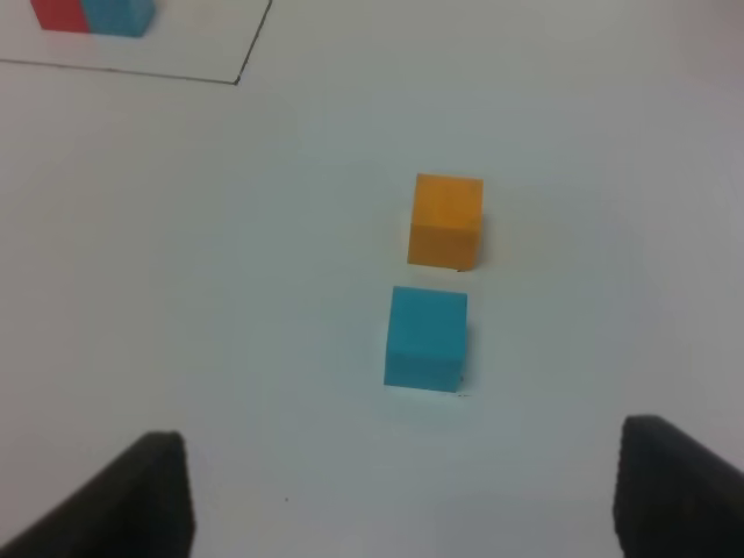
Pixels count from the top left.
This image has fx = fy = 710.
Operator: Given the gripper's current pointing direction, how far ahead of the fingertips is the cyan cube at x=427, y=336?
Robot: about 226 millimeters
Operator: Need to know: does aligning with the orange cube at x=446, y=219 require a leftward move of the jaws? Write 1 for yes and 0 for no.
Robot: 0
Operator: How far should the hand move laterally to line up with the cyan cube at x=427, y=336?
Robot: right: 32 millimeters
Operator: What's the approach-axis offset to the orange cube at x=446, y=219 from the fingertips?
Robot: about 295 millimeters
